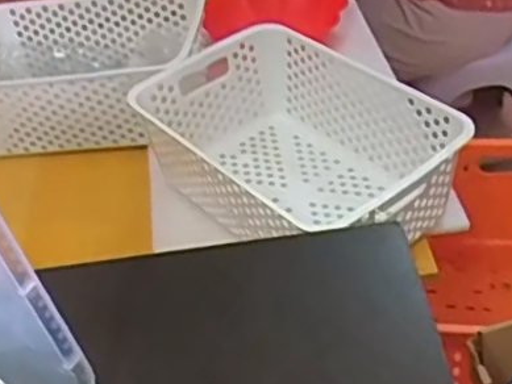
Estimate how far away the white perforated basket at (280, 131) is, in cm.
78.7
